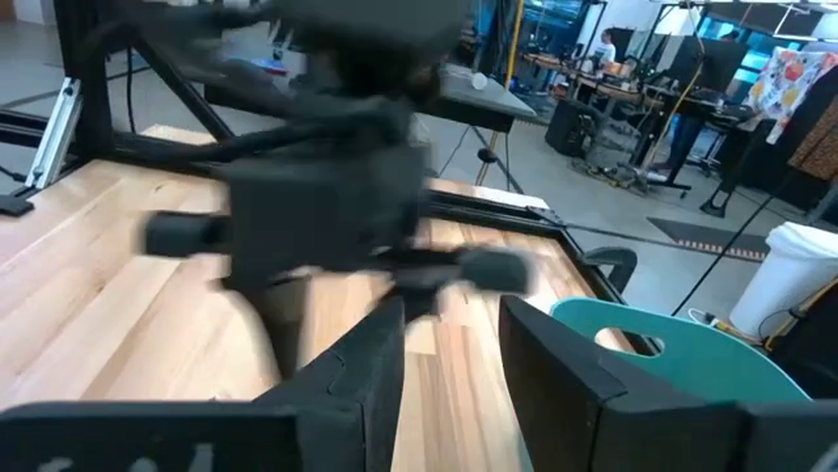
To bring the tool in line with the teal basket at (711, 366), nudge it right.
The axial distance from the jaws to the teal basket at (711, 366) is 19cm.
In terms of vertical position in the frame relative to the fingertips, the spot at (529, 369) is further down.
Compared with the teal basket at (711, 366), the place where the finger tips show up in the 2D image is higher.
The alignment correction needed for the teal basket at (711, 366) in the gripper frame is 23cm to the right and 16cm down.
